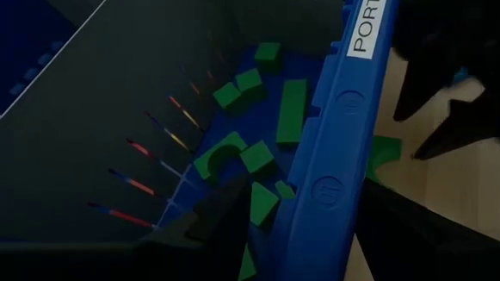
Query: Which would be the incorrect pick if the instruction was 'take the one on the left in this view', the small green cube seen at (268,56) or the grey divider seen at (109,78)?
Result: the small green cube
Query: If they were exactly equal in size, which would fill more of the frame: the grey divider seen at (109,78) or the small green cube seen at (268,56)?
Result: the grey divider
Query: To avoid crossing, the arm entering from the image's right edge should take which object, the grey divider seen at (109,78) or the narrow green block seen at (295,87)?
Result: the narrow green block
